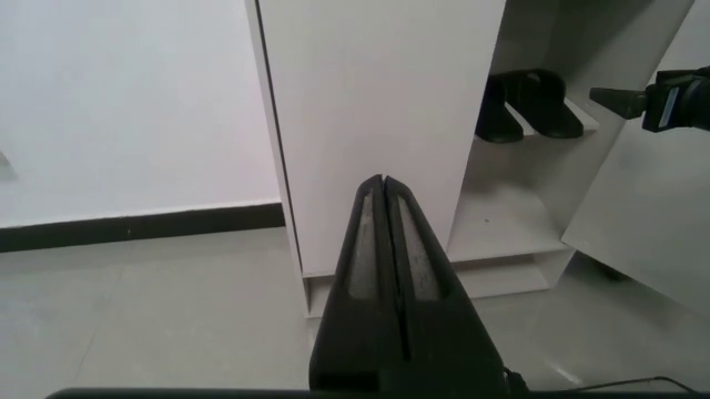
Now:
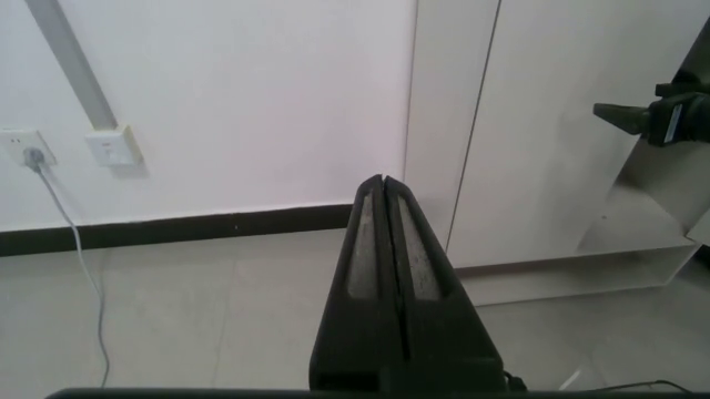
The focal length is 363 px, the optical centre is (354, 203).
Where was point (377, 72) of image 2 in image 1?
[237, 72]
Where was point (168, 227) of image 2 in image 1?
[52, 232]
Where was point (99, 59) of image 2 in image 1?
out of view
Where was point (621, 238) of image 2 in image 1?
[498, 242]
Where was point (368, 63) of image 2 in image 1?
[226, 63]
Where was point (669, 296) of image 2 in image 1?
[560, 300]
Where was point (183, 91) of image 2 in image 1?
[35, 94]
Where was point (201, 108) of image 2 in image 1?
[59, 111]
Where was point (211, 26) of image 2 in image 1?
[47, 27]
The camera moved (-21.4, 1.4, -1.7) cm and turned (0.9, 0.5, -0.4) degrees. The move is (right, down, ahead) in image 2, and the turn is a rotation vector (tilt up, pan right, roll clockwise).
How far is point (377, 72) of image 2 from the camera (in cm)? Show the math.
Match in image 1: (237, 72)
Lens distortion: small
Without the rotation = (237, 72) rotated by (-0.9, -0.5, 0.4) degrees = (235, 77)
Disparity in x = 235 − 377 = -142 px
Pixels from centre = 235 − 354 = -119 px
Depth = (focal length × move right − pixels from centre × move ahead) / disparity = (363 × (-21.4) − (-119) × (-1.7)) / (-142) = (-7768.2 − 202.3) / (-142) = -7970.5 / (-142) = 56.1 cm
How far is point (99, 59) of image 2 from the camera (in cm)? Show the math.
Match in image 1: out of view, so can't triangulate
Depth ≈ 49.7 cm
